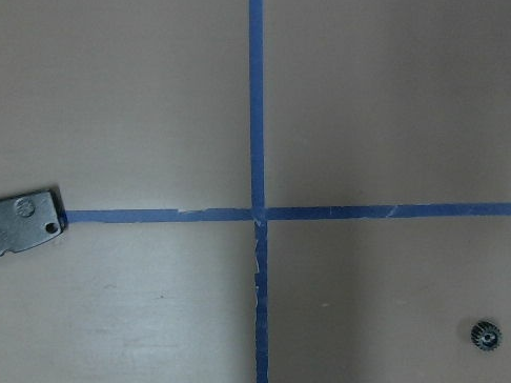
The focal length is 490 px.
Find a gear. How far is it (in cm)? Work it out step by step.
Pixel: (487, 337)
Edge pixels: (475, 325), (496, 346)
Span in pixels = sqrt((496 - 475)^2 + (346 - 325)^2) = 30 px
True span ≈ 2.5 cm
Depth = focal length * true span / span in pixels = 490 * 2.5 / 30 = 40.8 cm
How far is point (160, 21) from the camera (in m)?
0.356
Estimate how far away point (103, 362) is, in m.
0.396
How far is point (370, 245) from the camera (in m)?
0.387
